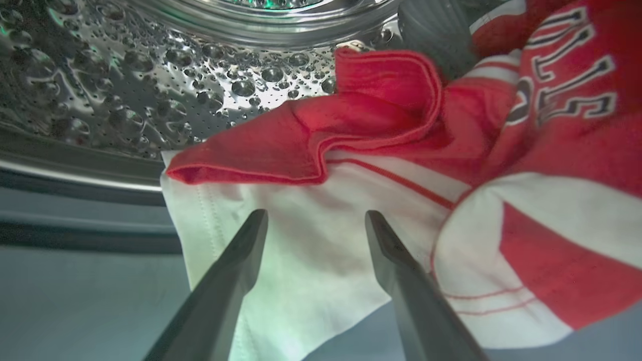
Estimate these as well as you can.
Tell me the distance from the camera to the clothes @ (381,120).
13.1 centimetres
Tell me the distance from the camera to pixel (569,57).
8.2 centimetres
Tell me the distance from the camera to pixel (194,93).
26.7 centimetres
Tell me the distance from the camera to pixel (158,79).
25.2 centimetres
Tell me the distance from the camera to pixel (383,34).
28.7 centimetres
